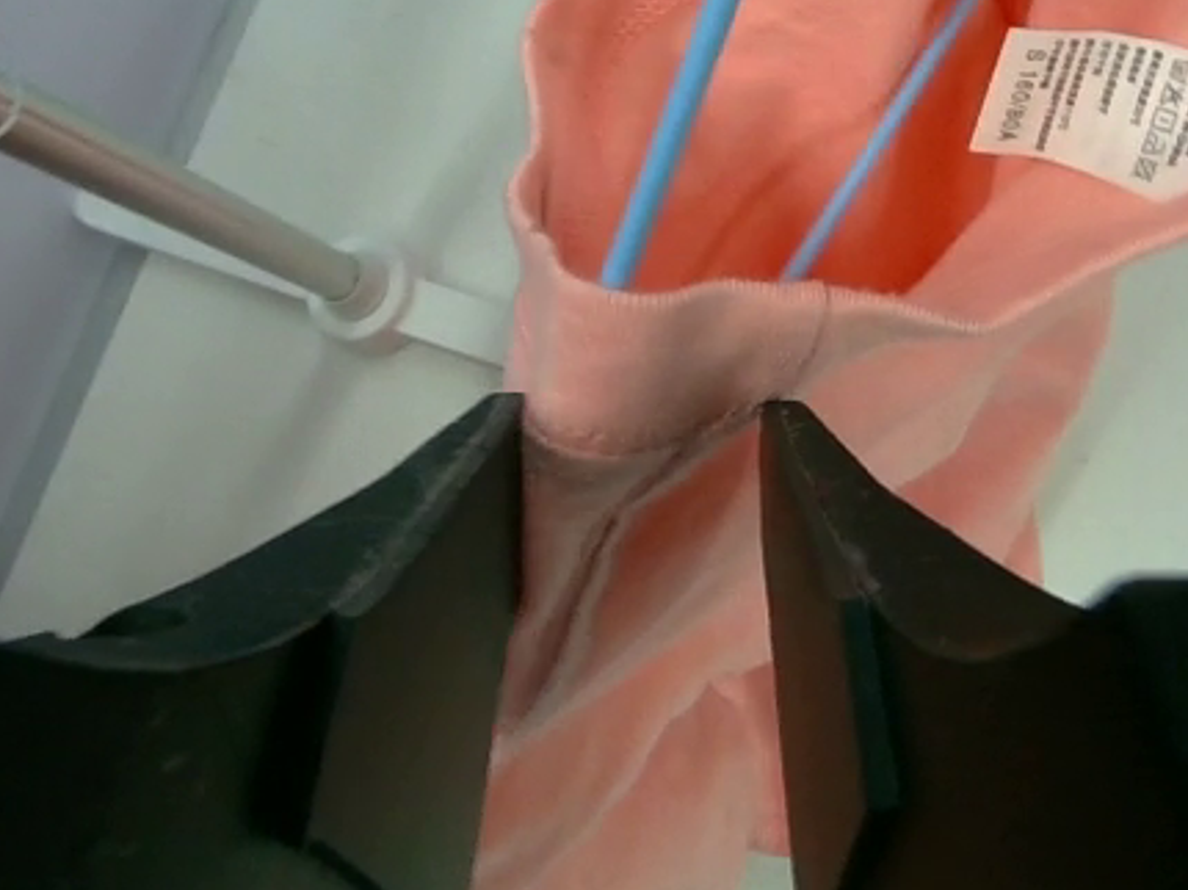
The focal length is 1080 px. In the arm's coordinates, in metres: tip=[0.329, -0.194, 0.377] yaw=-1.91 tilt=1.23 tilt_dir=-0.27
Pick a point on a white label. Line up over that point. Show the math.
White label: at (1142, 114)
Where the gripper would land: (639, 421)
Offset right in the image ≈ 0.079 m
Offset up in the image ≈ 0.056 m
Image right, in the arm's axes = (cos(yaw), sin(yaw)) = (cos(-1.91), sin(-1.91)) = (-0.333, -0.943)
Image up, in the arm's axes = (-sin(yaw), cos(yaw)) = (0.943, -0.333)
Move = offset right × image right + offset up × image up = 0.079 × (-0.333, -0.943) + 0.056 × (0.943, -0.333) = (0.027, -0.093) m
Goal = tip + move = (0.329, -0.194) + (0.027, -0.093) = (0.356, -0.287) m
Length of the move = √(0.027² + (-0.093)²) = 0.097 m
Lined up to begin with (within 0.02 m)? 0.097 ≥ 0.02, so no
